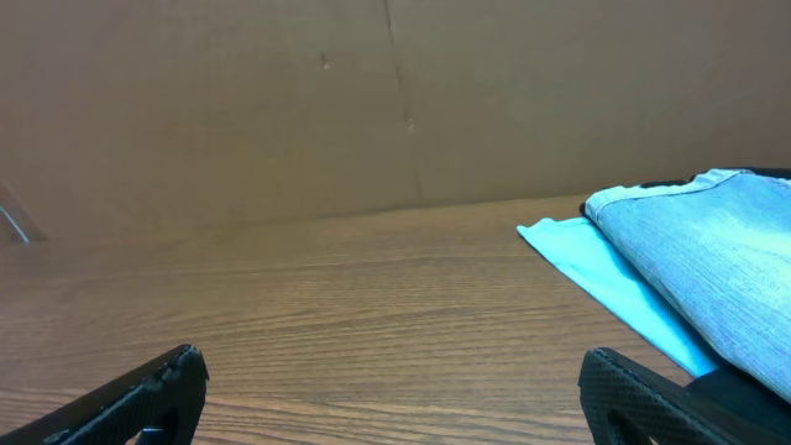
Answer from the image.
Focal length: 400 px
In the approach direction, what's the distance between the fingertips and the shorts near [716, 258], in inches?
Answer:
about 8 inches
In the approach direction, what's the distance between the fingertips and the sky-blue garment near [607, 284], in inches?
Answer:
about 10 inches
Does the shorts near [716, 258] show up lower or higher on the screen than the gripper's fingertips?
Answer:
higher
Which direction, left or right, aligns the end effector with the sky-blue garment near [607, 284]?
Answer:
right
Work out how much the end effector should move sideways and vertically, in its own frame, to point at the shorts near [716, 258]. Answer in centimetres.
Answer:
25 centimetres right, then 8 centimetres down
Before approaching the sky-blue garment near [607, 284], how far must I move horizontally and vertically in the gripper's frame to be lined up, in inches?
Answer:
8 inches right, then 6 inches down
